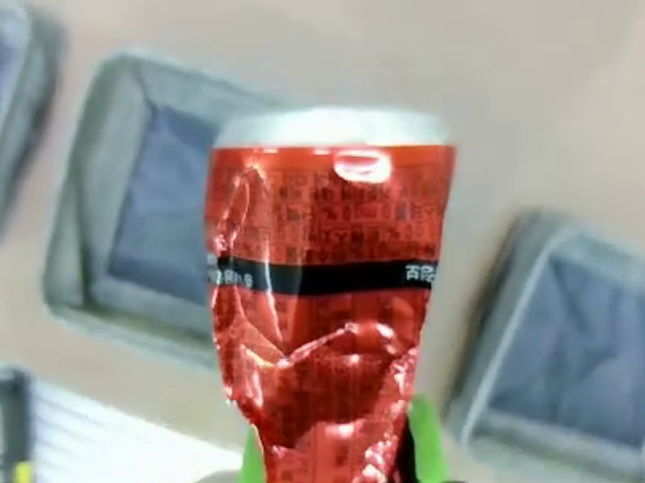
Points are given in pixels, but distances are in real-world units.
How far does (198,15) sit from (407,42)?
0.181 m

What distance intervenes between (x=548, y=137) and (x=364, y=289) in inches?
17.86

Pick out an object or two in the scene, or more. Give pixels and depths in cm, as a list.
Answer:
- crushed red can (321,353): 10.1 cm

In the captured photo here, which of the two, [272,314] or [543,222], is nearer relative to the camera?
[272,314]

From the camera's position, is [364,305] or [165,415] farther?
[165,415]

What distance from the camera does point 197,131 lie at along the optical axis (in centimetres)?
48.0

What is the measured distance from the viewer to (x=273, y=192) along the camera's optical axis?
9.8 centimetres

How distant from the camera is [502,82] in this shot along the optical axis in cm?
48.9

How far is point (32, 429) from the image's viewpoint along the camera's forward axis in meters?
0.669

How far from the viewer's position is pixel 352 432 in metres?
0.104

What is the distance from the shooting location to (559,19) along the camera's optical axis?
1.582 ft

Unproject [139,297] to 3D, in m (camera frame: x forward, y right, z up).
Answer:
(0.496, -0.161, -0.048)

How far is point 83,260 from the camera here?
47.1 centimetres

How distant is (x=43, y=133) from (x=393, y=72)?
0.314m

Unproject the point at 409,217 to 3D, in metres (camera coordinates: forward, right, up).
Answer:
(0.101, 0.015, 0.004)

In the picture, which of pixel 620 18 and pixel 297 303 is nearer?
pixel 297 303

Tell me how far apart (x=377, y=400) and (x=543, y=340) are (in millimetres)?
459

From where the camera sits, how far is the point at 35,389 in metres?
0.661
